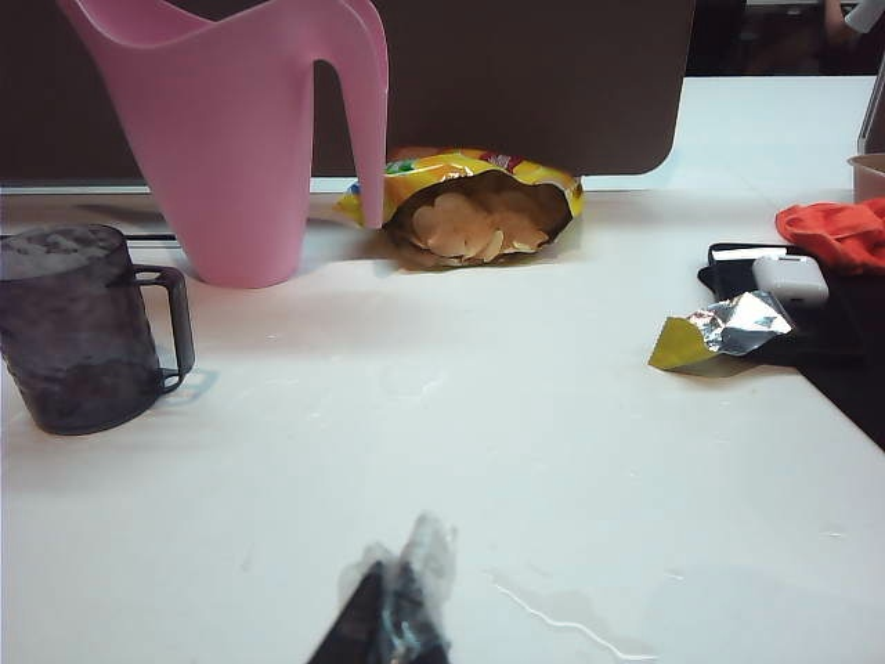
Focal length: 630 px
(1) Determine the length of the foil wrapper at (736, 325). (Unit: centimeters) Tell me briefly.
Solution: Lengthwise, the foil wrapper at (736, 325) comes in at around 8.8cm.
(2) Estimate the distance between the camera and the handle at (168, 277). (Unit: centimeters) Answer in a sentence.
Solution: Looking through the camera, the handle at (168, 277) is about 35.4cm away.
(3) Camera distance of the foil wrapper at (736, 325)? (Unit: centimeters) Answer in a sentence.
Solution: The range from the camera to the foil wrapper at (736, 325) is 39.5cm.
